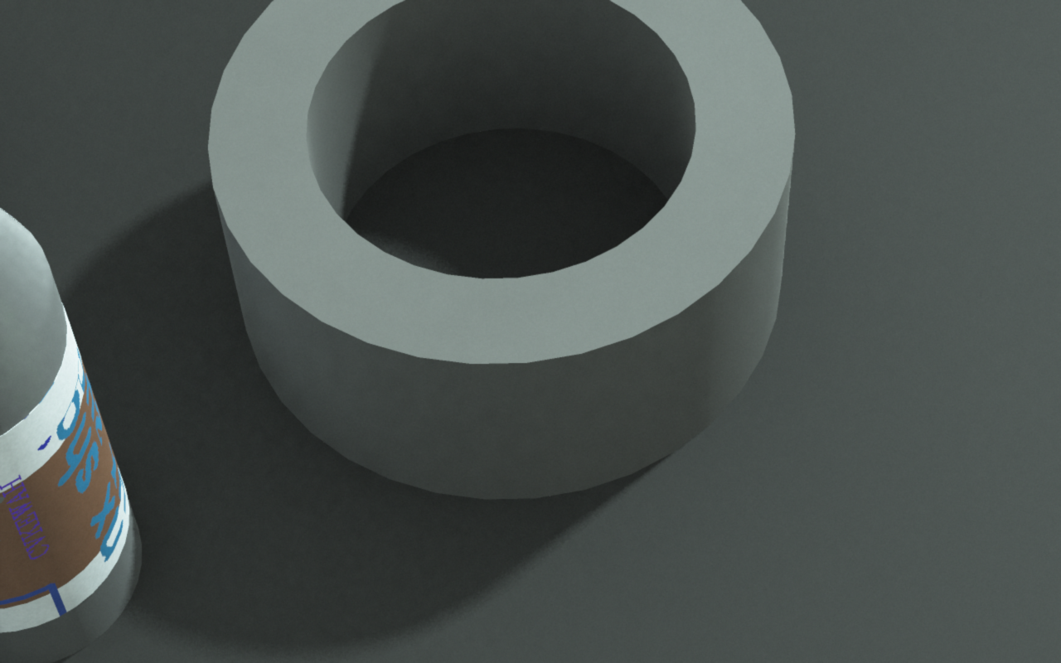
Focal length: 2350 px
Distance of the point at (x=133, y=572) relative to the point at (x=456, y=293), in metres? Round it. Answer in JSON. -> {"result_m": 0.08}
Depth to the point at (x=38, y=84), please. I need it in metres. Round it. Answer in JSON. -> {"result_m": 0.53}
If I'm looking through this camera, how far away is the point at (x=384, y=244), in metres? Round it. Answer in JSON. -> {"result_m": 0.50}
